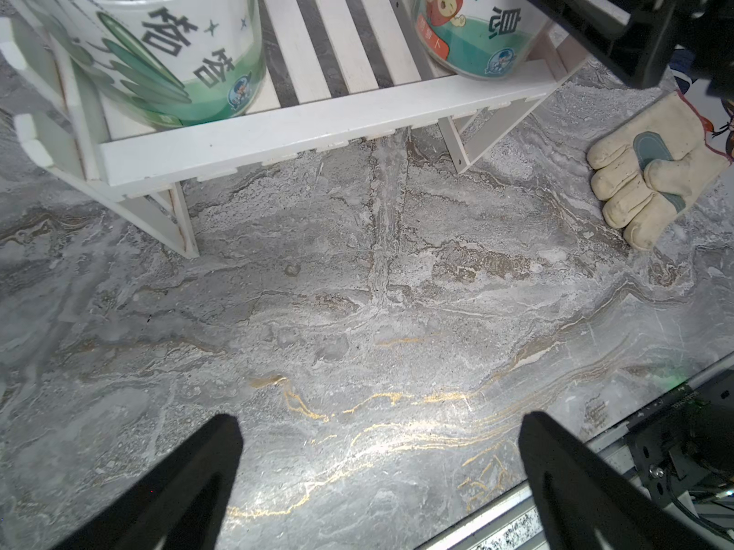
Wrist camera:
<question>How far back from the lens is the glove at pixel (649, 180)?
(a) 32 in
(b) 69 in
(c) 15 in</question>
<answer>(c) 15 in</answer>
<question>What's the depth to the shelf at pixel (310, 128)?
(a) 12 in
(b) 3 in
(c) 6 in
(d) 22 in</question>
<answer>(c) 6 in</answer>
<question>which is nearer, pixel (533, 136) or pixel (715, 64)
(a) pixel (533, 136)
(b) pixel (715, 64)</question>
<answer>(b) pixel (715, 64)</answer>
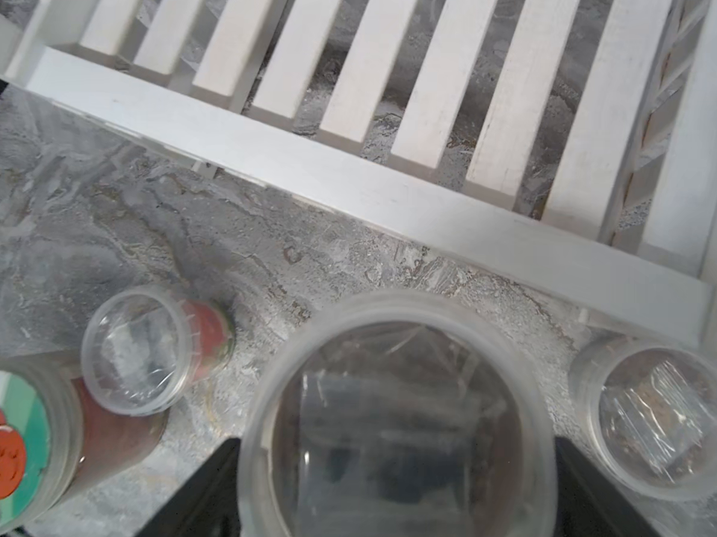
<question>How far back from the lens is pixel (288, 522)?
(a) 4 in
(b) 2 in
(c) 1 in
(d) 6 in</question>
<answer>(a) 4 in</answer>
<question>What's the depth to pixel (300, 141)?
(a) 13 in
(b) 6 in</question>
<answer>(b) 6 in</answer>
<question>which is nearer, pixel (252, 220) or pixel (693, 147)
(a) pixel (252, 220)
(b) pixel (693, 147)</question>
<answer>(b) pixel (693, 147)</answer>
